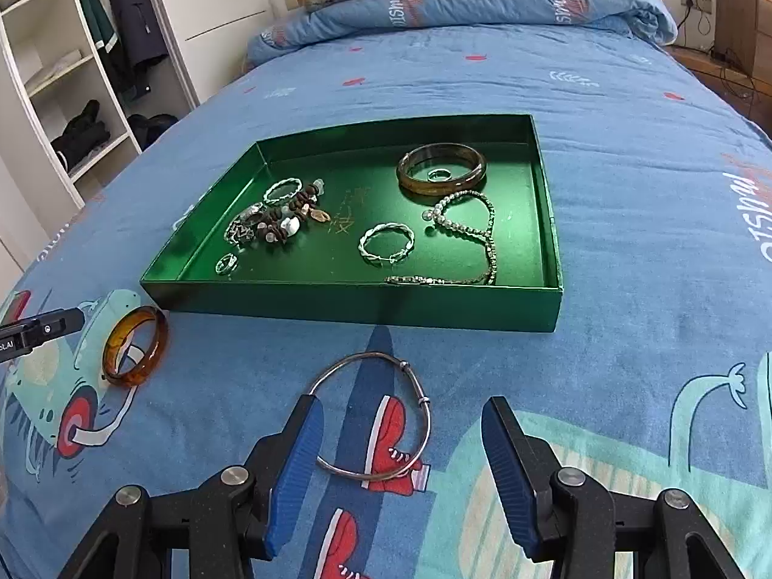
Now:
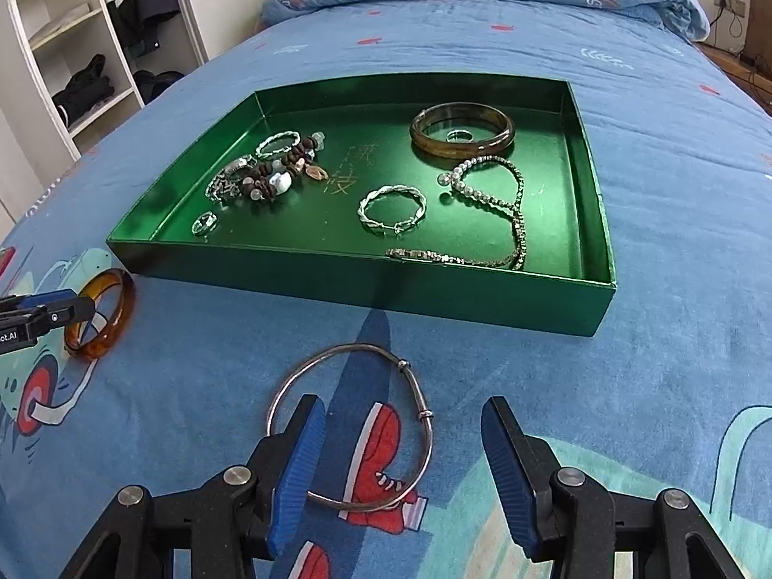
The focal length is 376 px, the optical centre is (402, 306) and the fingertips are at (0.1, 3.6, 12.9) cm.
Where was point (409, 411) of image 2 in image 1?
[410, 399]
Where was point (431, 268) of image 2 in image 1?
[420, 289]
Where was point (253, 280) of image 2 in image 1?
[273, 309]
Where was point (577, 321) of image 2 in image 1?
[539, 321]
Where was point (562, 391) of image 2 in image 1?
[530, 376]
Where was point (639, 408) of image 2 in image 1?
[595, 384]
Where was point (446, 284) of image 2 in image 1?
[433, 301]
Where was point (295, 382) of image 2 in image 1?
[319, 386]
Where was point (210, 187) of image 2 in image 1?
[228, 232]
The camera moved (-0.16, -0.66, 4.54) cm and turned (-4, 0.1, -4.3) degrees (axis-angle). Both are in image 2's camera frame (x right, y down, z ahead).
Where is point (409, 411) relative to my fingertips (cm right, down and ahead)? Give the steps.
Same point in image 1: (410, 399)
Lens distortion: small
With the camera's turn undone = (410, 399) rotated by (4, -0.1, 4.3) degrees = (403, 372)
Disparity in y = 372 - 411 = -39 px
Pixels from centre = 372 - 306 = 66 px
Depth = (focal length * move down - pixels from centre * move ahead) / disparity = (376 * (-0.66) - 66 * 4.54) / (-39) = (-248.16 - 299.64) / (-39) = -547.8 / (-39) = 14.0 cm
Right of the camera: about 0.3 cm
Down from the camera: about 4.1 cm
From the fingertips = (right, down, depth) - fingertips = (0.3, 4.1, 14.0) - (0.1, 3.6, 12.9) = (0.2, 0.5, 1.1) cm
Between the fingers? maybe
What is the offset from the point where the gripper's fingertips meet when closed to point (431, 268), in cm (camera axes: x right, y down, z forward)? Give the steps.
Same point in image 1: (420, 289)
Lens distortion: small
With the camera's turn undone = (420, 289) rotated by (4, -0.1, 4.3) degrees = (422, 264)
Disparity in x = 422 - 431 = -9 px, too small to triangulate
Estimated depth: about 14.3 cm
Right of the camera = (x - centre x) * depth / focal length = (431 - 402) * 14.3 / 376 = 1.1 cm
Down from the camera = (y - centre y) * depth / focal length = (268 - 306) * 14.3 / 376 = -1.4 cm
From the fingertips = (right, down, depth) - fingertips = (1.1, -1.4, 14.3) - (0.1, 3.6, 12.9) = (1.0, -5.0, 1.4) cm
Between the fingers? no
